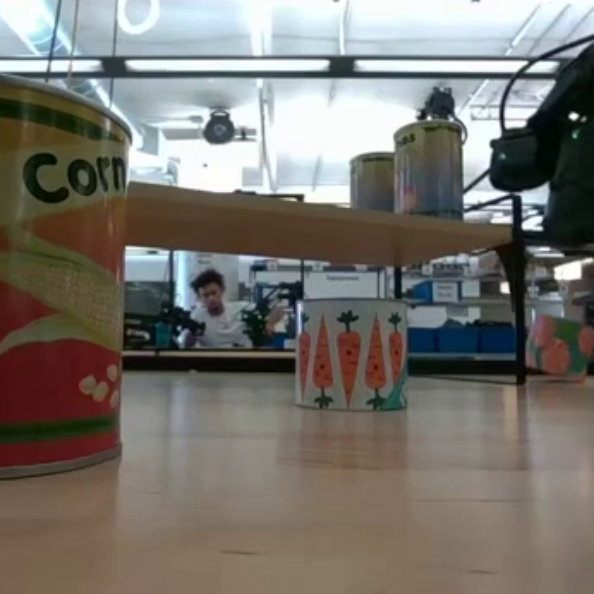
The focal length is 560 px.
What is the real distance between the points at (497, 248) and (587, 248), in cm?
8.8
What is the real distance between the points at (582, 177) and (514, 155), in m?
0.09
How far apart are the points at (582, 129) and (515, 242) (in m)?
0.13
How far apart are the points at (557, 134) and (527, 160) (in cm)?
3.9
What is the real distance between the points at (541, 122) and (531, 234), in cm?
12.3
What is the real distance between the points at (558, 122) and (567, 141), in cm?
3.2
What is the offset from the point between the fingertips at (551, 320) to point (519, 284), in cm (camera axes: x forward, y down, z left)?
3.0, -3.9, 2.2
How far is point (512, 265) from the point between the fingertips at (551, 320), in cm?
7.1
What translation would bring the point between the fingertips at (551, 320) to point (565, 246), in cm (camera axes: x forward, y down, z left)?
-0.1, -7.9, -1.4
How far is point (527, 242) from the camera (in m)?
0.62
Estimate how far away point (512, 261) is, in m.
0.61
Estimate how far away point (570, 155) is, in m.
0.59
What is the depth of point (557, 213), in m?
0.59
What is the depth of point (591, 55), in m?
0.58
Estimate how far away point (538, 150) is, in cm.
62.8
